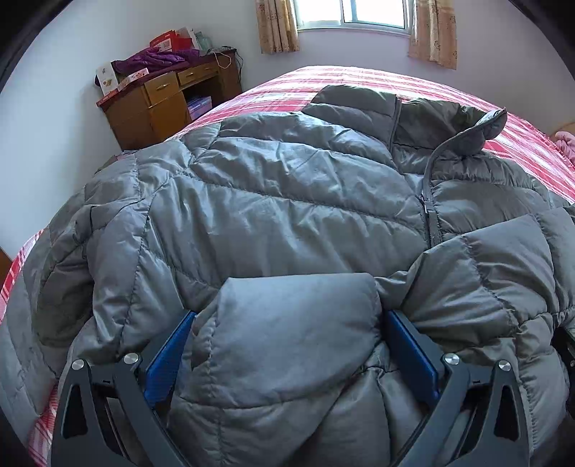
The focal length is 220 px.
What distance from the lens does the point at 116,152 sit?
1.241 m

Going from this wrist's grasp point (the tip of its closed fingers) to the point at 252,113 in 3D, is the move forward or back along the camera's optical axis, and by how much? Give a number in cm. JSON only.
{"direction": "forward", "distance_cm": 7.1}

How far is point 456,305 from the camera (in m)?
0.083

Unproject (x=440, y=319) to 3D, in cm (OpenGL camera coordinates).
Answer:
(7.4, -3.6, -8.6)

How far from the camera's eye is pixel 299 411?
0.063 metres

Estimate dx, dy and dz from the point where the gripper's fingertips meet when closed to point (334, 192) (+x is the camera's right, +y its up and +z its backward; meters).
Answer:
(0.028, 0.068, -0.003)

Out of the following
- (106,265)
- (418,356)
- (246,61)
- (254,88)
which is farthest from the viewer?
(246,61)

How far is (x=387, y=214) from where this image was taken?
125 mm

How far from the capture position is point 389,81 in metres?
0.534

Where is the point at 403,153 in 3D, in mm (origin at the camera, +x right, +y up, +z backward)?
(105, 86, -173)

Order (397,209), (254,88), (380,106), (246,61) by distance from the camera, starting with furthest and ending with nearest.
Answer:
(246,61), (254,88), (380,106), (397,209)

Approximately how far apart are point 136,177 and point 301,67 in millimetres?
2031

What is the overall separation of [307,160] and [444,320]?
0.133 meters

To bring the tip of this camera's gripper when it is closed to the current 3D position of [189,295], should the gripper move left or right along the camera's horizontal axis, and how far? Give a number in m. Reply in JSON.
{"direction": "left", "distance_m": 0.051}

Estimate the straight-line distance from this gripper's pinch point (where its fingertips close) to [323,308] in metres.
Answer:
0.048

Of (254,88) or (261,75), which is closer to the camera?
(254,88)

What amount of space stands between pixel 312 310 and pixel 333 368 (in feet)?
0.082

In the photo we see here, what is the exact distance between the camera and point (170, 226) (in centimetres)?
11.3

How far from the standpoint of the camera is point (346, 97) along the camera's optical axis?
0.198 metres

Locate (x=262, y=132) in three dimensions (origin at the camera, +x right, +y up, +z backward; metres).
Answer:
(-0.024, 0.103, -0.179)

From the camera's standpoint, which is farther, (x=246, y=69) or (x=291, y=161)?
(x=246, y=69)

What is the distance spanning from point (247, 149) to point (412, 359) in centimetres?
17.0

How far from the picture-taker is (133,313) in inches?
3.32

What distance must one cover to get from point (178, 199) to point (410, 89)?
27.24 inches

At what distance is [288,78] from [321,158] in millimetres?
648

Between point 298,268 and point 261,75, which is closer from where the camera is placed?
point 298,268

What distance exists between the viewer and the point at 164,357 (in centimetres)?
6.7
